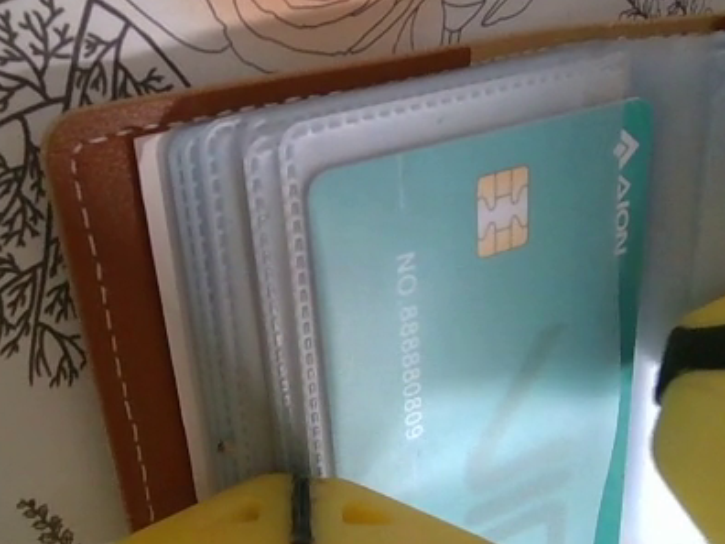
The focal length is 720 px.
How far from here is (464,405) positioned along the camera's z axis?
100 mm

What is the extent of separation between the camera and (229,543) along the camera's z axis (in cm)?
7.3

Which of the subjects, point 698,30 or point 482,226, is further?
point 698,30

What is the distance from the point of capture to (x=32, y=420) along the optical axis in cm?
8.2

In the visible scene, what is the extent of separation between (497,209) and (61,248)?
0.176 feet

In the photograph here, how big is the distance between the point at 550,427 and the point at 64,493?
0.070 metres

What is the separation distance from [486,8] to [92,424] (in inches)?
3.09

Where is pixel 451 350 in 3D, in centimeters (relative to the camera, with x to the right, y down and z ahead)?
(1.1, 1.0, 9.6)

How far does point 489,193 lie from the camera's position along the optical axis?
0.091 metres

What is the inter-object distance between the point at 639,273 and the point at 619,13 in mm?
43

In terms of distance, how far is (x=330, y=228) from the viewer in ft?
0.264

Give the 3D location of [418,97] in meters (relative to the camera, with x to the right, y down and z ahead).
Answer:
(0.006, -0.020, 0.084)

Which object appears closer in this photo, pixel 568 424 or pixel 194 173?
pixel 194 173

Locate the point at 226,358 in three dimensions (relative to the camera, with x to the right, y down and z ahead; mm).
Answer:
(-16, 10, 83)

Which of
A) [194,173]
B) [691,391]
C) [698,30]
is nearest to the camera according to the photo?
[194,173]

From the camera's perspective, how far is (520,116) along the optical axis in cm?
9.2

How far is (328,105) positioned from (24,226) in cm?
3.7

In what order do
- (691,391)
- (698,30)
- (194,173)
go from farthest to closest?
1. (698,30)
2. (691,391)
3. (194,173)

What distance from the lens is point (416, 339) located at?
0.092 metres

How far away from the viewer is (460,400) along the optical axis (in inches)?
3.92

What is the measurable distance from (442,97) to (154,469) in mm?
57

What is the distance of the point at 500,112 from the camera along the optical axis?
9.0 cm
